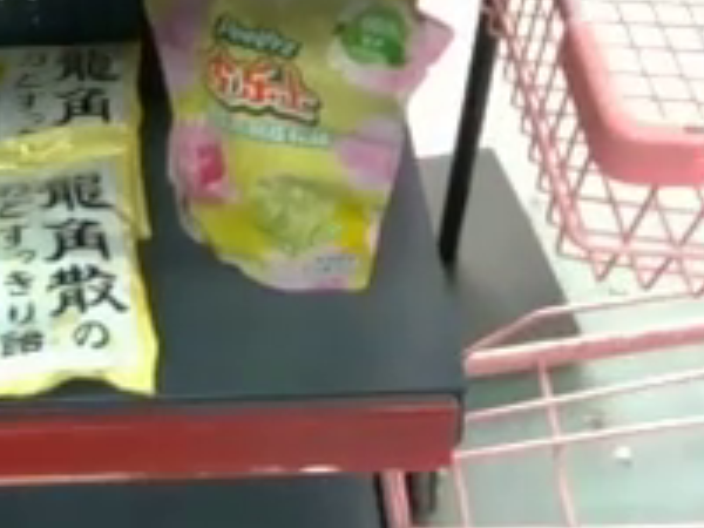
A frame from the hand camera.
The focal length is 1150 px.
depth of the point at (596, 420)
No need to be exact. -> approximately 123 centimetres
depth of the point at (22, 170)
No need to be exact. -> approximately 69 centimetres
depth of the point at (86, 149)
No need to be exact. -> approximately 70 centimetres
depth of the point at (255, 311)
No need to be exact. -> approximately 67 centimetres
depth of the point at (15, 22)
No need to be exact. -> approximately 75 centimetres
